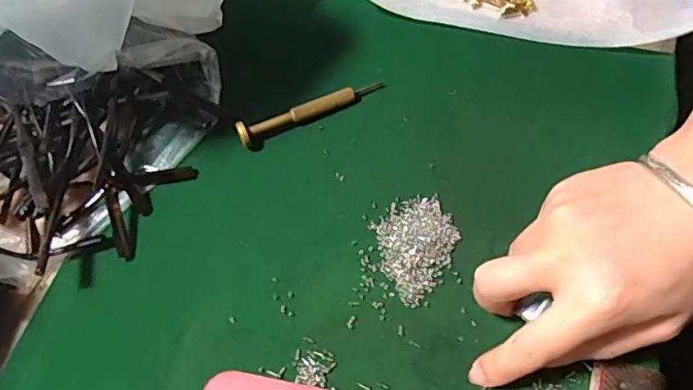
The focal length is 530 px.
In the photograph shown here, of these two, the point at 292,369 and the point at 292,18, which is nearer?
the point at 292,369

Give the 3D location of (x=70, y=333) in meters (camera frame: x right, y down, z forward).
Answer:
(-0.146, 0.073, 0.279)

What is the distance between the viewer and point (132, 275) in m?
0.289

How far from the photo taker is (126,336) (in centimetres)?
27.7

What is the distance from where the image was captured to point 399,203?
30.0 centimetres

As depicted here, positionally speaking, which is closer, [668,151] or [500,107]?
[668,151]

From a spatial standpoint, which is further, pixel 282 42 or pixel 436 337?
pixel 282 42

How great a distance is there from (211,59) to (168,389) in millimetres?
188

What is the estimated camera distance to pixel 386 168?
31.1cm

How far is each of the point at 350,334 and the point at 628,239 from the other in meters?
0.138

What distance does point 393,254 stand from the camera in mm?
288

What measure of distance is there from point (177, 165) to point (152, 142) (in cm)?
2.4

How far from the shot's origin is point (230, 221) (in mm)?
302

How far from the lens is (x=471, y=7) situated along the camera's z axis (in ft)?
1.159

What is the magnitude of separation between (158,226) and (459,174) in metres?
0.175

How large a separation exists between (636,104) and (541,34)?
7.3cm

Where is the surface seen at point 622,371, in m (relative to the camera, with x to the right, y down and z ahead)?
(0.135, 0.087, 0.259)

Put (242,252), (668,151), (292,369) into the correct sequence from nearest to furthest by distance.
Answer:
(668,151)
(292,369)
(242,252)

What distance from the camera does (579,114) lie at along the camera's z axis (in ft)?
1.065

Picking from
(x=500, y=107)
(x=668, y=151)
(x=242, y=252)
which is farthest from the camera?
(x=500, y=107)

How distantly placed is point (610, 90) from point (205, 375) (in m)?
0.291

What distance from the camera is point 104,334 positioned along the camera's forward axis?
27.8 cm

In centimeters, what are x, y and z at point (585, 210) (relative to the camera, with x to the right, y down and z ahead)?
(10.3, 0.7, 22.8)
